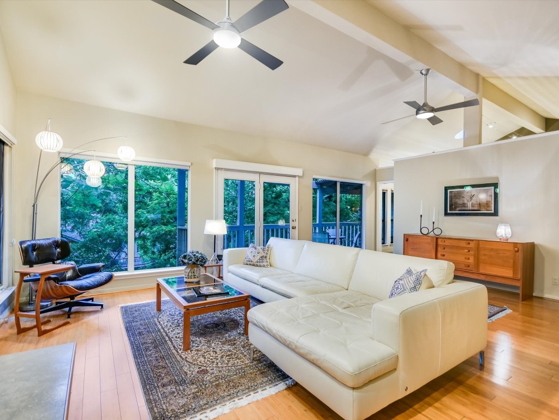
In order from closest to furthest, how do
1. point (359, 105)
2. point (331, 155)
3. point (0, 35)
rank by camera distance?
point (0, 35)
point (359, 105)
point (331, 155)

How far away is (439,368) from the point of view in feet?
5.98

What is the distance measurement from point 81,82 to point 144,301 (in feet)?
9.84

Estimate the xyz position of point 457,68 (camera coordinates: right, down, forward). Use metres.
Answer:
(2.73, -2.17, 4.32)

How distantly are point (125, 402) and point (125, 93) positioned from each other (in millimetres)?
3791

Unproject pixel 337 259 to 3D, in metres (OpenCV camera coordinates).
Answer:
(0.66, 0.56, 3.21)

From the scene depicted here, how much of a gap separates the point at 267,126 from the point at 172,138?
1.77 metres

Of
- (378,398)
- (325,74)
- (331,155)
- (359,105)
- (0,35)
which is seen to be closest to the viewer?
(378,398)

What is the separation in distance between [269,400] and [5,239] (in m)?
3.70

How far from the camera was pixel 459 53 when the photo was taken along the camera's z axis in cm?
402

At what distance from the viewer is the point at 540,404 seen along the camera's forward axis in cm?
182

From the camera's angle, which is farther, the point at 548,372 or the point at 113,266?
the point at 113,266

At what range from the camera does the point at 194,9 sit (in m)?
3.03

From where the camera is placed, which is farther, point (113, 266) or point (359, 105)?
point (359, 105)

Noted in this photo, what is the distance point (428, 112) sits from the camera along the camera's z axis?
433cm

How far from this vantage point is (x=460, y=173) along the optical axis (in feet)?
16.8

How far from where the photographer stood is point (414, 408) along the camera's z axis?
1781 millimetres

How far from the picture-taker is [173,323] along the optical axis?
306 cm

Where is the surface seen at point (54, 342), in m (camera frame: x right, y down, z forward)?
(-2.11, 1.25, 2.65)

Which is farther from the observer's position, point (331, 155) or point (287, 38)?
point (331, 155)

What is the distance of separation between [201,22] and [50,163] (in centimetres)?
310

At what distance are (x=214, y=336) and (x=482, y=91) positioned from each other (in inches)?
235

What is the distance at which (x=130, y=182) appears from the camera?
14.6 ft
